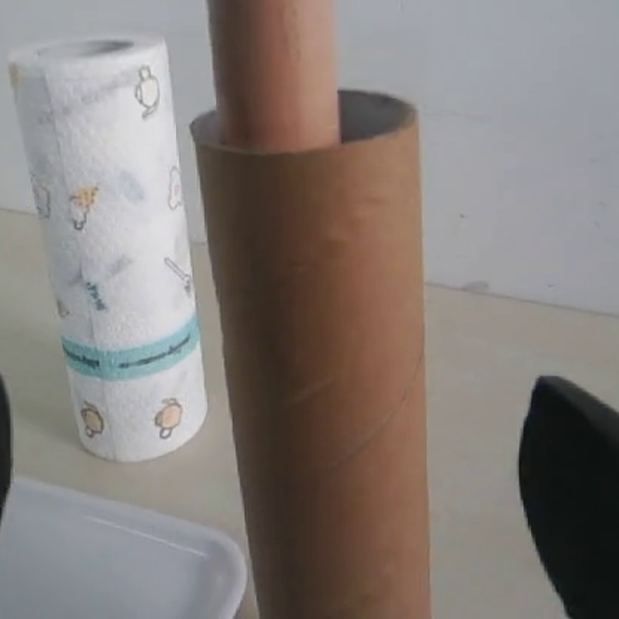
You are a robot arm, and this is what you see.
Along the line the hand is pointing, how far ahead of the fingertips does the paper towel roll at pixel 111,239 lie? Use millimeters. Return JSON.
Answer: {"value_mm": 265}
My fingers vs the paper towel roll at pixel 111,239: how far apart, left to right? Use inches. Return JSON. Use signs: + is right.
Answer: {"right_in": -3.3}
